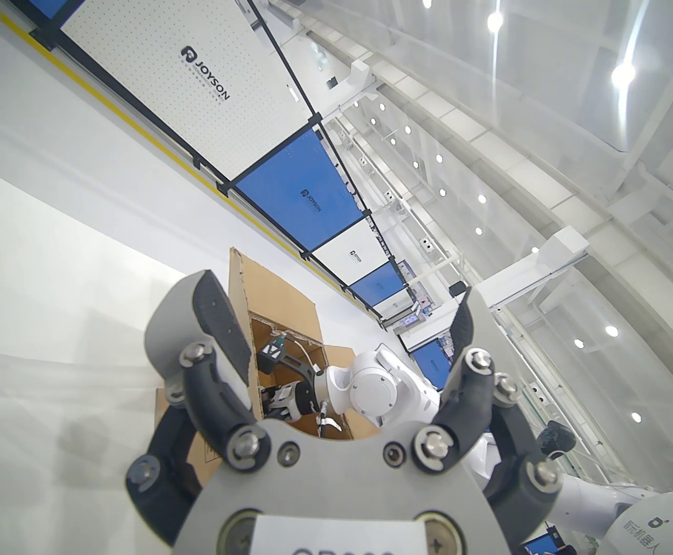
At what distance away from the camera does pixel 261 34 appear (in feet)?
5.52

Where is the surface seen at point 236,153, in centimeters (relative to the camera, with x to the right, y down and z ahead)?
(-94.4, -109.4, 217.4)

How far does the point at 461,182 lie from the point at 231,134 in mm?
8088

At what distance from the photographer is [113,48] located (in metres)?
1.39

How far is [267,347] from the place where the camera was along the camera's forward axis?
41.0cm

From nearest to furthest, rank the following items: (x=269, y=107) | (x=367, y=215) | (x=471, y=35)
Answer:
1. (x=269, y=107)
2. (x=367, y=215)
3. (x=471, y=35)

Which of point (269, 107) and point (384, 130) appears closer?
point (269, 107)

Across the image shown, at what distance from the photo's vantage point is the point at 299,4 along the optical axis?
9629 millimetres

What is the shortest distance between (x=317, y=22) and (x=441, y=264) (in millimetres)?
11420

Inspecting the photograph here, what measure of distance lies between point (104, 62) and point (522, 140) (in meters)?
8.65

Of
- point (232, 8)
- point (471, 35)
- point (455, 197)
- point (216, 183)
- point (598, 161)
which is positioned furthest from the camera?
point (455, 197)

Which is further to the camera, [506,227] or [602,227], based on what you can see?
[506,227]

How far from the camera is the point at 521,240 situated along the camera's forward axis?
7.39m

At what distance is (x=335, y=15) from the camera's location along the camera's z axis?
9.50 meters

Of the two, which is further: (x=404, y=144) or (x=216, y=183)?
(x=404, y=144)

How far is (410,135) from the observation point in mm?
9112

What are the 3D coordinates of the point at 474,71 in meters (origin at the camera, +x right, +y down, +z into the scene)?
(3.756, -5.936, 6.845)

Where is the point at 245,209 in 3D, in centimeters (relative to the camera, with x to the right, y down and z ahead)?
(-102.6, -71.2, 259.6)

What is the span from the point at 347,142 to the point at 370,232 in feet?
23.48

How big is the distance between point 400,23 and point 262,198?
9.51 m

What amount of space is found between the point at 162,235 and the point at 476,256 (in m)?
8.78

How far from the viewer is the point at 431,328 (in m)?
6.82

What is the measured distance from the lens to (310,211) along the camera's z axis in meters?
2.94
